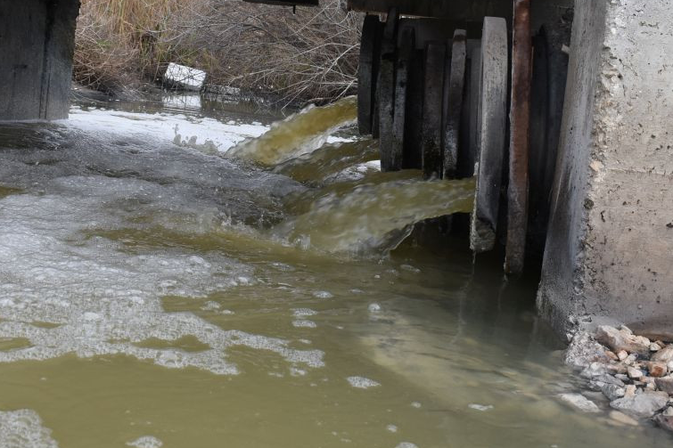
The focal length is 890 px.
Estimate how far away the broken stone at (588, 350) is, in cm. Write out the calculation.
Opposite edges: (564, 355), (607, 355)
Physical span: about 13.7 cm
Span in pixels = 607 - 564 = 43 px
Depth = focal length * physical span / span in pixels = 890 * 13.7 / 43 = 283.6 cm
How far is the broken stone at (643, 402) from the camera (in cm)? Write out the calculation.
Opposite edges: (610, 403), (667, 404)
Physical span: about 15.6 cm
Span in pixels = sqrt((667 - 610)^2 + (404 - 403)^2) = 57 px
Depth = focal length * physical span / span in pixels = 890 * 15.6 / 57 = 243.6 cm
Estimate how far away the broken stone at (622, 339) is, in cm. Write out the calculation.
Opposite edges: (595, 338), (649, 342)
Physical span: about 17.8 cm
Span in pixels = sqrt((649 - 595)^2 + (342 - 338)^2) = 54 px
Depth = focal length * physical span / span in pixels = 890 * 17.8 / 54 = 293.4 cm
